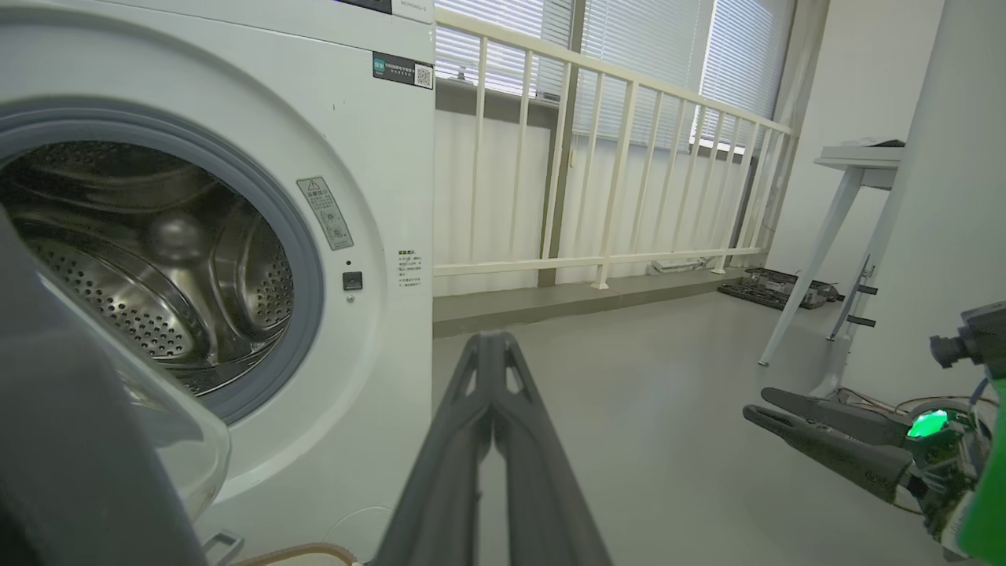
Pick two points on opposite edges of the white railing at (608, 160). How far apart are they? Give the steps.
Physical size ≈ 94.7 cm
Endpoints: (599, 288), (615, 65)
Size in the image = √((615 − 599)² + (288 − 65)²) = 224 px
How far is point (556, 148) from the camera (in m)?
1.49
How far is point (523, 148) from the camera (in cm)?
141.9
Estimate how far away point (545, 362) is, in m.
1.28
